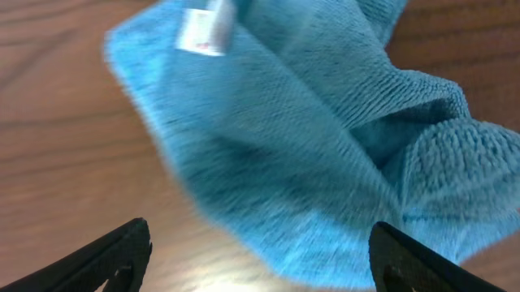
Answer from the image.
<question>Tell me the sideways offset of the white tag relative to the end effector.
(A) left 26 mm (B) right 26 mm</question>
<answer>(A)</answer>
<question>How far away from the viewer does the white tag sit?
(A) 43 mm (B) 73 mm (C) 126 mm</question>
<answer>(C)</answer>
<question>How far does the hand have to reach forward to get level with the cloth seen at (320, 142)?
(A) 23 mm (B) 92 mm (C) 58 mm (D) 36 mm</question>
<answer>(D)</answer>
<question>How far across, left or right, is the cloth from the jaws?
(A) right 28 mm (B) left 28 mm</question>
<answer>(A)</answer>
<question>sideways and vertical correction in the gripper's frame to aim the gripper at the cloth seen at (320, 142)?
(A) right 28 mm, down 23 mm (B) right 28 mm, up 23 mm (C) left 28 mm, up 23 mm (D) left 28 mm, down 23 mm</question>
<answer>(B)</answer>
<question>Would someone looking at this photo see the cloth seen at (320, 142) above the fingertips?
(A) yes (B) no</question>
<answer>(A)</answer>
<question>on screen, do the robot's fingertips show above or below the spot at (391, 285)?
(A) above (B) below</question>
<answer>(A)</answer>
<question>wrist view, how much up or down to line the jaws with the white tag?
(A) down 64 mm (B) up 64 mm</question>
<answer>(B)</answer>
